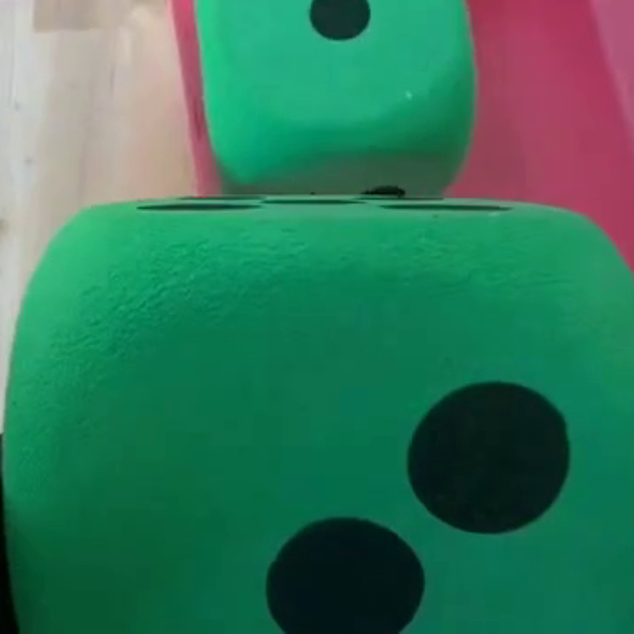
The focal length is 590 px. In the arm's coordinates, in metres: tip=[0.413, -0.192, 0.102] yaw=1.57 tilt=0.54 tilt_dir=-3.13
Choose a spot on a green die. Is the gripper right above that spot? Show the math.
Green die: at (335, 425)
Spot straight below the gripper: (311, 415)
Offset right in the picture ≈ -0.002 m
Offset up in the picture ≈ -0.002 m
Picture right, in the arm's axes = (cos(yaw), sin(yaw)) = (cos(1.57), sin(1.57)) = (0.001, 1.000)
Picture up, in the arm's axes = (-sin(yaw), cos(yaw)) = (-1.000, 0.001)
Move = offset right * picture right + offset up * picture up = -0.002 * (0.001, 1.000) + (-0.002) * (-1.000, 0.001) = (0.002, -0.002) m
New position = tip + move = (0.413, -0.192) + (0.002, -0.002) = (0.415, -0.194) m
Length of the move = sqrt(0.002^2 + (-0.002)^2) = 0.003 m
Lined up (within 0.02 m)? 0.003 < 0.02, so yes
